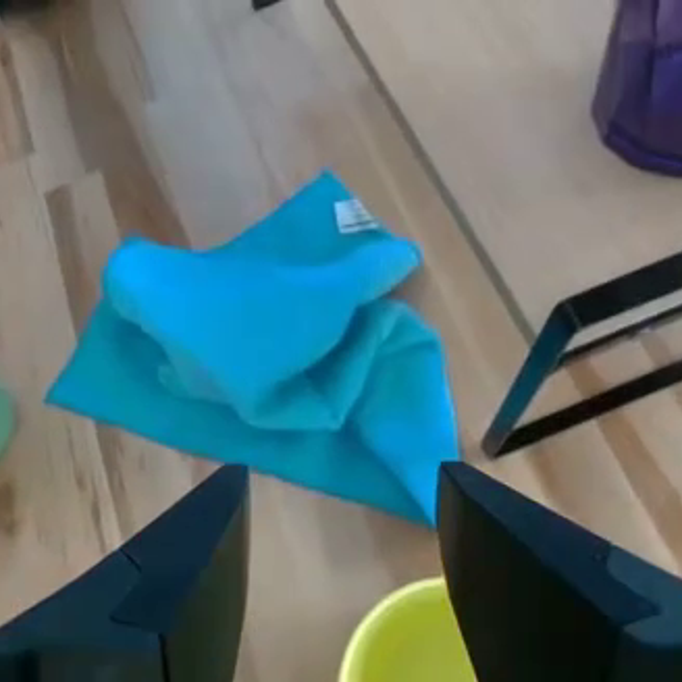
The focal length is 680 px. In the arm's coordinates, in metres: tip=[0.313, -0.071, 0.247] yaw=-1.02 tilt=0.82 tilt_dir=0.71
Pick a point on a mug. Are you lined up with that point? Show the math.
Mug: at (410, 666)
Where the gripper would land if lowered vertically: (388, 613)
Error right in the picture ≈ 0.007 m
Error up in the picture ≈ -0.017 m
Picture right, in the arm's axes = (cos(yaw), sin(yaw)) = (cos(-1.02), sin(-1.02)) = (0.523, -0.852)
Picture up, in the arm's axes = (-sin(yaw), cos(yaw)) = (0.852, 0.523)
Move = error right · picture right + error up · picture up = 0.007 · (0.523, -0.852) + (-0.017) · (0.852, 0.523) = (-0.011, -0.015) m
New position = tip + move = (0.313, -0.071) + (-0.011, -0.015) = (0.302, -0.086) m
Length of the move = √((-0.011)² + (-0.015)²) = 0.019 m
Lined up (within 0.02 m)? 0.019 < 0.02, so yes
